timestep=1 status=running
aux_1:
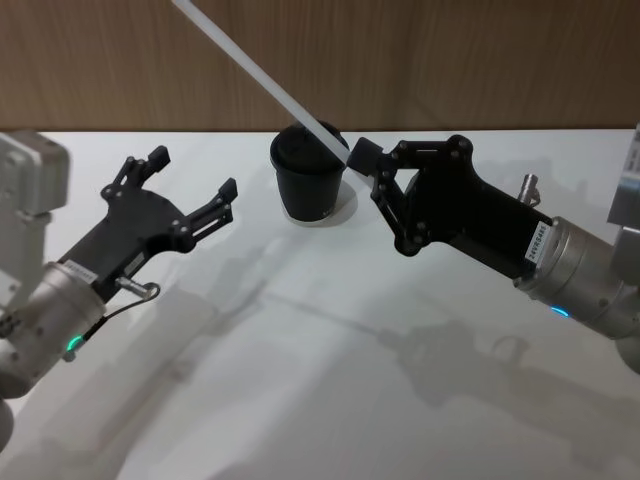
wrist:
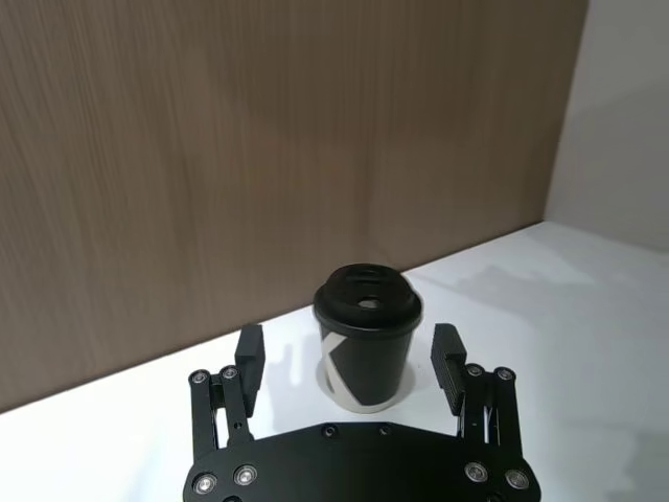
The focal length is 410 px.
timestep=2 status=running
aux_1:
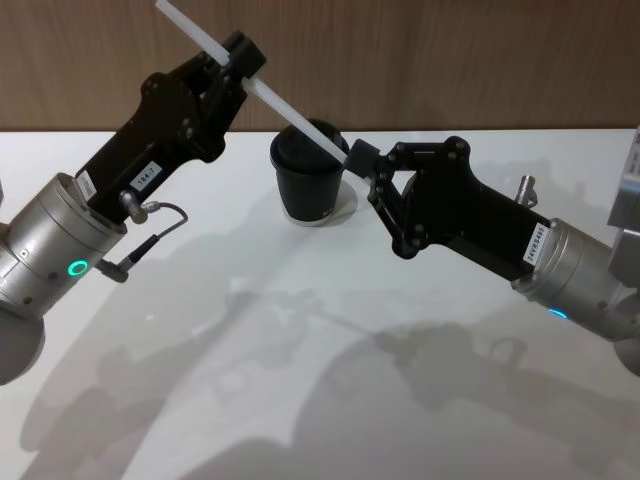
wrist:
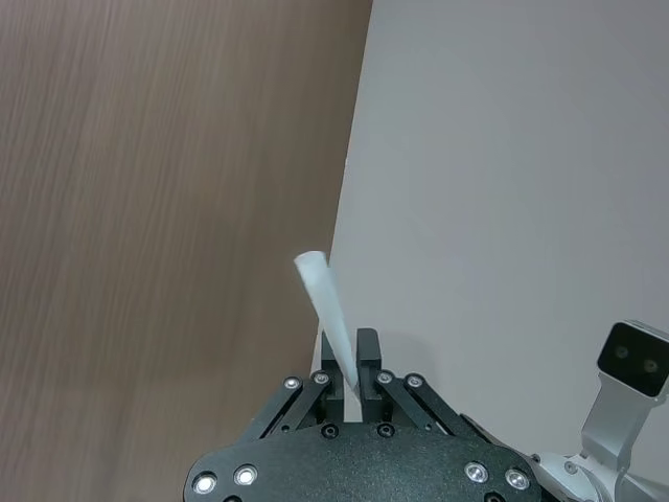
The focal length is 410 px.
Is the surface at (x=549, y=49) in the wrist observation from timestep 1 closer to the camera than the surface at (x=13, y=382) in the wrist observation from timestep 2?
No.

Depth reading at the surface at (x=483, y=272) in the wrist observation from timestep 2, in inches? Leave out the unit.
30.6

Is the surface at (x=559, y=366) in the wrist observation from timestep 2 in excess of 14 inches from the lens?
Yes.

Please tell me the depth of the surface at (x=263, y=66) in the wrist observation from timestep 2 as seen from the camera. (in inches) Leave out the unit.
24.4

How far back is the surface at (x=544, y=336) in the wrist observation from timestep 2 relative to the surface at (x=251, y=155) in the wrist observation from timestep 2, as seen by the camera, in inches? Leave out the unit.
4.3

